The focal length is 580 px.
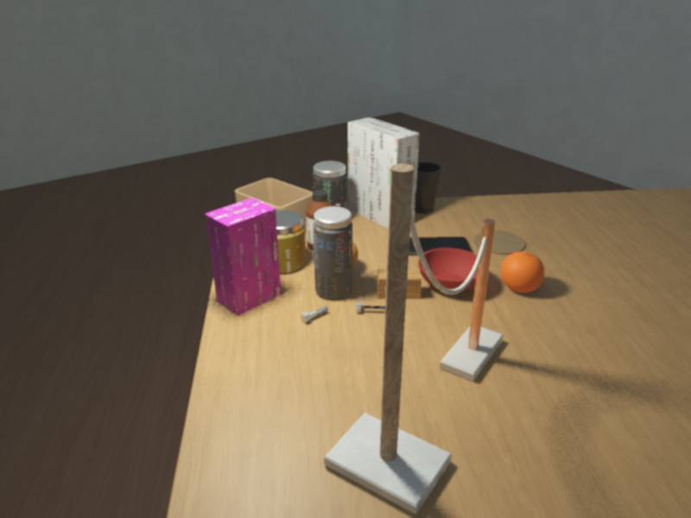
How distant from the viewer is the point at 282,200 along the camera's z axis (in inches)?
51.99

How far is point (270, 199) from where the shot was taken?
52.87 inches

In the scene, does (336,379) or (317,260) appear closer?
(336,379)

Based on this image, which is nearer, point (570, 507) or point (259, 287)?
point (570, 507)

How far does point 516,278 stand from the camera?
39.84 inches

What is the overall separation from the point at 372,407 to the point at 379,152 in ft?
1.985

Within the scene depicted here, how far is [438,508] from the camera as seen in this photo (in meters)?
0.652

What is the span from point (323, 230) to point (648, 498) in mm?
580

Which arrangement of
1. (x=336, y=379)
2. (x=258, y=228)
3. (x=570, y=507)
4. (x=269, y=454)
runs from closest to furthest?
(x=570, y=507) < (x=269, y=454) < (x=336, y=379) < (x=258, y=228)

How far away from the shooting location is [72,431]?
6.465 ft

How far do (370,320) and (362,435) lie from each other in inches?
10.70

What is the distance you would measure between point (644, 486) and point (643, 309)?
15.87 inches

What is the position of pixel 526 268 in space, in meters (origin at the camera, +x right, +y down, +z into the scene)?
(0.313, 0.017, 1.006)

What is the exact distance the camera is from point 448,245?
1.190 m

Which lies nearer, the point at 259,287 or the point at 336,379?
the point at 336,379

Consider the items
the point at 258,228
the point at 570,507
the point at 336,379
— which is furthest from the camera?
the point at 258,228

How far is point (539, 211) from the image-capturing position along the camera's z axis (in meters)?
1.356

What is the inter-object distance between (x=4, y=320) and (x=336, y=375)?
224.5 cm

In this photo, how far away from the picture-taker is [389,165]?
1208mm

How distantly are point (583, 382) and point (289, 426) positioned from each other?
42.2 cm

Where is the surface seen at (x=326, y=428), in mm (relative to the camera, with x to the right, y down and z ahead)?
(-25, 221, 757)

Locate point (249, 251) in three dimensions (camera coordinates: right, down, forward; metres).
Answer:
(-0.157, -0.012, 0.951)

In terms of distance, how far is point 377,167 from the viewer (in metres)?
1.243
